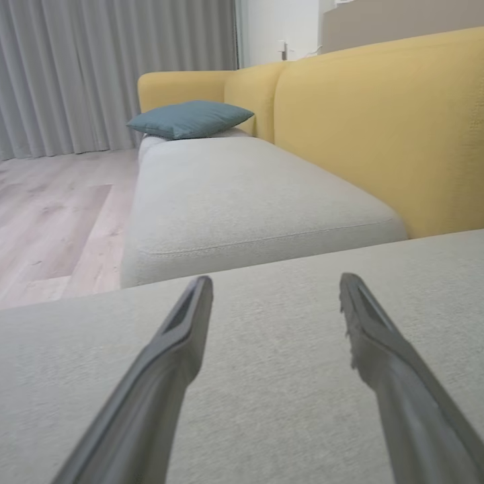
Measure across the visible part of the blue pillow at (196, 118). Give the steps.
Real size ≈ 64.6 cm
Edges: (127, 125), (253, 114)
Size in pixels = √((253 − 127)² + (125 − 114)²) = 126 px
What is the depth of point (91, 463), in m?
0.05
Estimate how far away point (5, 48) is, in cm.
267.2
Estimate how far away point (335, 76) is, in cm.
95.8
